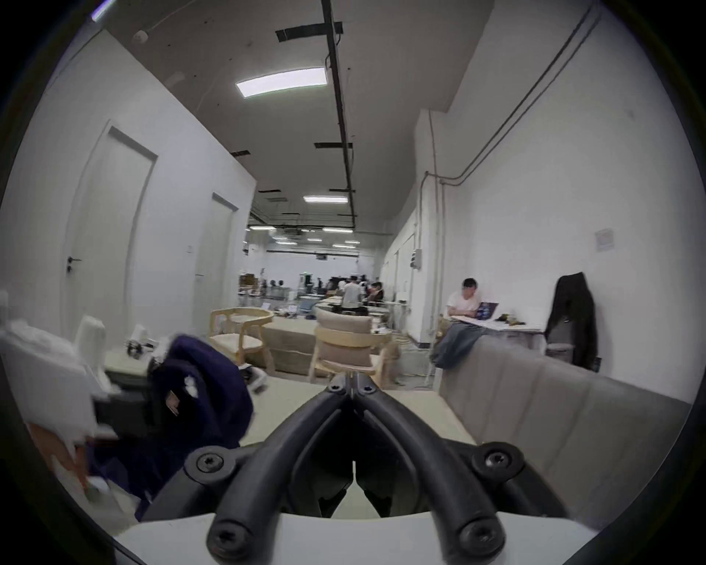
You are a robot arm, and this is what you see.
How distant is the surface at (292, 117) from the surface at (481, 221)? Roughly 507.1 centimetres.
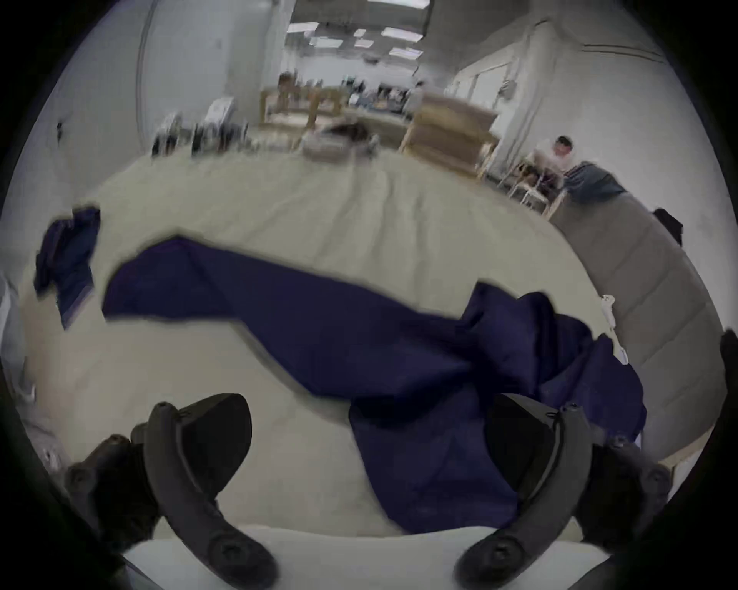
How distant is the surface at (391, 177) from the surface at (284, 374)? Roughly 45.0 centimetres.
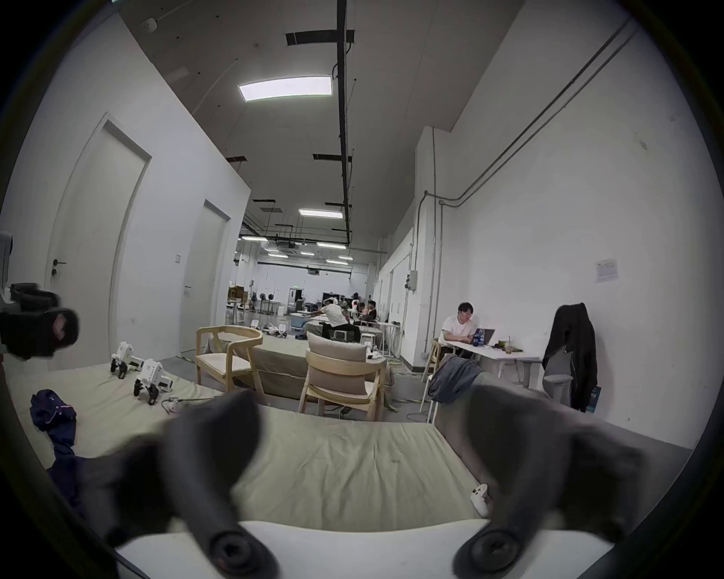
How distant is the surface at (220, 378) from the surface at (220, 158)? Roughly 315.1 centimetres.
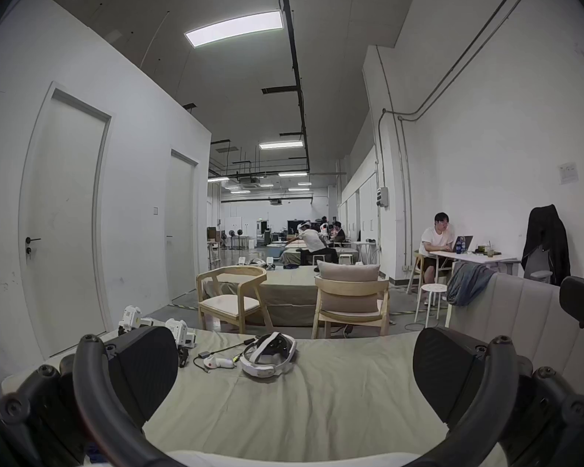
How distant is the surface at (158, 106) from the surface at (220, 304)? Roughly 266.2 centimetres.
